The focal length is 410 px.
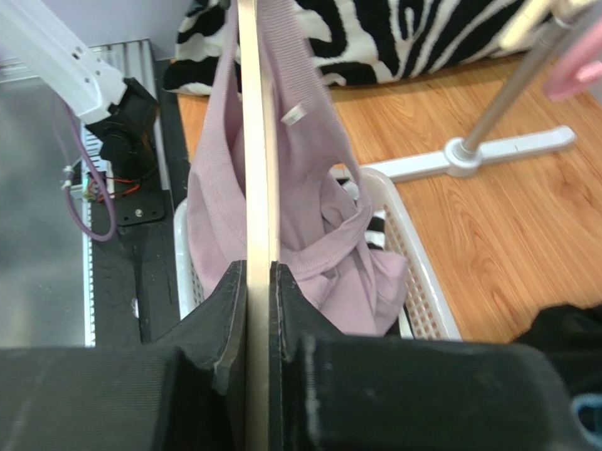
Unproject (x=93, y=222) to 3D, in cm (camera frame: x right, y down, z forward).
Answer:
(-29.7, -0.5, 55.0)

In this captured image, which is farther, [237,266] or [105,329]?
[105,329]

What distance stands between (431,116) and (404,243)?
0.33 meters

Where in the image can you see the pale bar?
(256, 141)

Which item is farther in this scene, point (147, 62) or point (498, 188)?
point (147, 62)

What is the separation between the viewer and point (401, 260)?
42.8 centimetres

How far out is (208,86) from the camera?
66.1 centimetres

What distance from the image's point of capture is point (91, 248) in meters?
0.53

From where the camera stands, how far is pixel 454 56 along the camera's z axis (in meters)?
0.69

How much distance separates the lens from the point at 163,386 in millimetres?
32

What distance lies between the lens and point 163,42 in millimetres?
766

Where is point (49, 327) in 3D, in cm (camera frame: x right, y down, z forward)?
(-31.7, 12.9, 47.6)

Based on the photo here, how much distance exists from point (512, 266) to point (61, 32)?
2.056ft

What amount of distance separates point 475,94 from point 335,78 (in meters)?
0.26

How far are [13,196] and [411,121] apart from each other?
0.64m

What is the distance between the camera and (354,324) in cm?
40.8

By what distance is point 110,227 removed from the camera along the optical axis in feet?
1.80

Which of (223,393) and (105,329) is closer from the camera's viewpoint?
(223,393)
